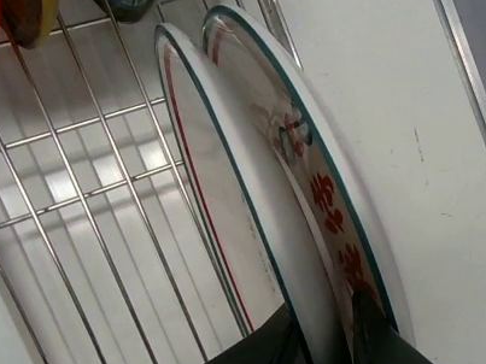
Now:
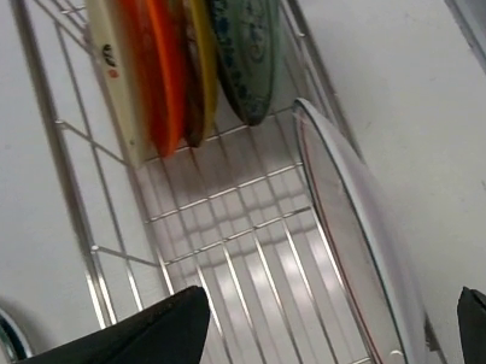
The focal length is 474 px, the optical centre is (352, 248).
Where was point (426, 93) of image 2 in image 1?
[358, 8]
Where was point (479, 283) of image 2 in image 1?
[404, 252]
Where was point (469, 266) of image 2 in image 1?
[395, 232]
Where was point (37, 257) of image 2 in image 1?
out of view
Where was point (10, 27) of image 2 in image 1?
out of view
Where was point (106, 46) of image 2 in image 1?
out of view
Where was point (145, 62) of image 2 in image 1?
out of view
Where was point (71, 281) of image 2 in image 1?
out of view
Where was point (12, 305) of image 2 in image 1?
out of view
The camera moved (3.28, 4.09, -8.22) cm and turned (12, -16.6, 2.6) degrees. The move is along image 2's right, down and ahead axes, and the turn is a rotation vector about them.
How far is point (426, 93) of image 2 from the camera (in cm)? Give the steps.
Same point in image 1: (358, 8)
Lens distortion: small
Corrected for the turn = (358, 8) rotated by (-12, 16.6, -2.6) degrees = (486, 113)
Shift in x = 486 − 426 = 60 px
Pixels from centre = 486 − 352 = 134 px
Depth = (focal length × move right − pixels from centre × move ahead) ÷ shift = (474 × 3.28 − 134 × (-8.22)) ÷ 60 = (1554.72 − (-1101.48)) ÷ 60 = 2656.2 ÷ 60 = 44.3 cm
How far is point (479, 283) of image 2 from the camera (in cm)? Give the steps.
Same point in image 1: (404, 252)
Lens distortion: small
Corrected for the turn = (404, 252) rotated by (-12, 16.6, -2.6) degrees = (558, 352)
Shift in x = 558 − 479 = 79 px
Pixels from centre = 558 − 352 = 206 px
Depth = (focal length × move right − pixels from centre × move ahead) ÷ shift = (474 × 3.28 − 206 × (-8.22)) ÷ 79 = (1554.72 − (-1693.32)) ÷ 79 = 3248.04 ÷ 79 = 41.1 cm
